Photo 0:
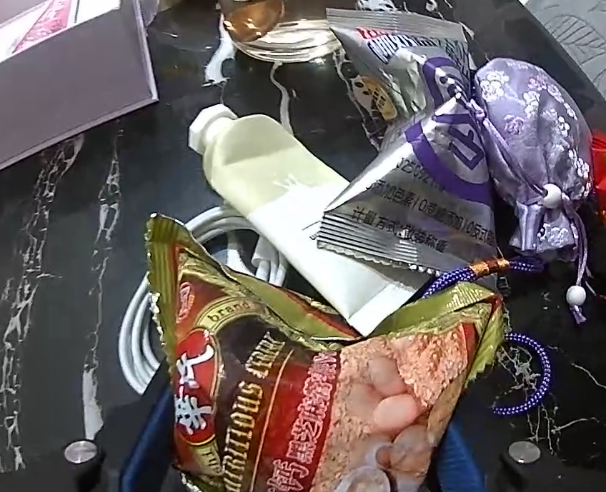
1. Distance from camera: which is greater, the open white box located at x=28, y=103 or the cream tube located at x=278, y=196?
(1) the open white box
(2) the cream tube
1
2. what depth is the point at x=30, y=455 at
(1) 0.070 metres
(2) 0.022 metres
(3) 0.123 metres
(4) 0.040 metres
3
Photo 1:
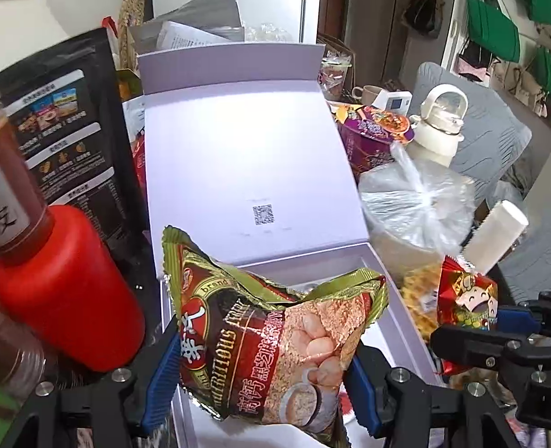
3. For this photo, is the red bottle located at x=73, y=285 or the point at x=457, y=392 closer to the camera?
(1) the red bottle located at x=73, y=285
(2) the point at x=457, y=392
2
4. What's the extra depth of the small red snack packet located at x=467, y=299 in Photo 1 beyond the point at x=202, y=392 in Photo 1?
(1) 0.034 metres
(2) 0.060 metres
1
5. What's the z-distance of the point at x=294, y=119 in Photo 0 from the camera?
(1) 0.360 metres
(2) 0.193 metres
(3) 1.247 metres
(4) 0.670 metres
2
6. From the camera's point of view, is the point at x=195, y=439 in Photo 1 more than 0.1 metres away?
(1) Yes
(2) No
1
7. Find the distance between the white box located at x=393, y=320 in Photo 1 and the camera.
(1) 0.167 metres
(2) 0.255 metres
2
